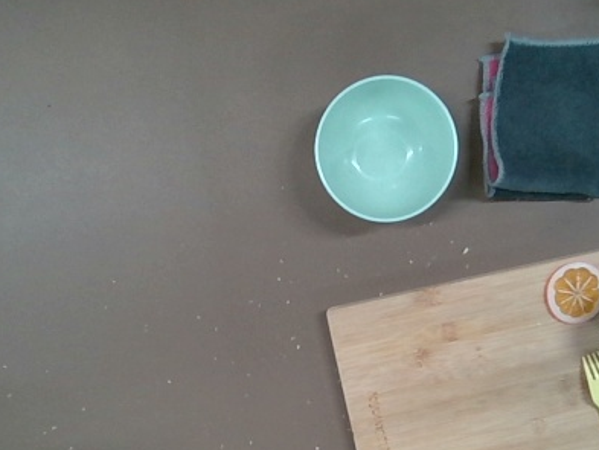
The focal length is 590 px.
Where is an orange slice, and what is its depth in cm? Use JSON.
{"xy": [575, 286], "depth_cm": 54.9}
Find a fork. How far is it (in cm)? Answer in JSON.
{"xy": [598, 376], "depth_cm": 55.7}
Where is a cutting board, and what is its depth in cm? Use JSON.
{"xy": [470, 406], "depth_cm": 57.1}
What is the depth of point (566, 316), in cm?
55.4
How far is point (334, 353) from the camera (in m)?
0.57
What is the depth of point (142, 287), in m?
0.56
